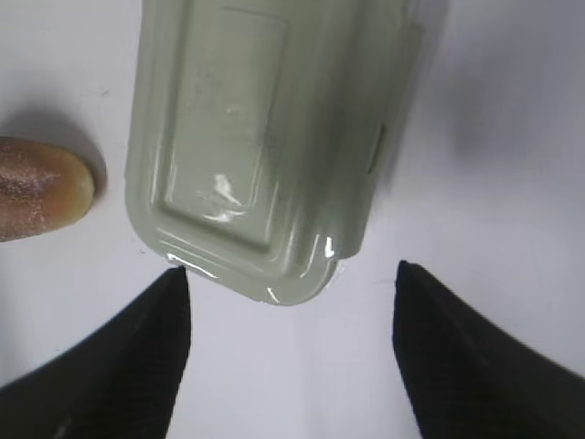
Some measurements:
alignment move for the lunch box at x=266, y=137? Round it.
Left by 1 centimetre, up by 3 centimetres.

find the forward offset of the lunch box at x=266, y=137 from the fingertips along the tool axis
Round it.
6 centimetres.

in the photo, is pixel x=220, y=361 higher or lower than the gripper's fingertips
In the photo, pixel x=220, y=361 appears lower than the gripper's fingertips.

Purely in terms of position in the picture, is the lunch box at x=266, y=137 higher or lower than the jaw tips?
In the picture, the lunch box at x=266, y=137 appears higher than the jaw tips.

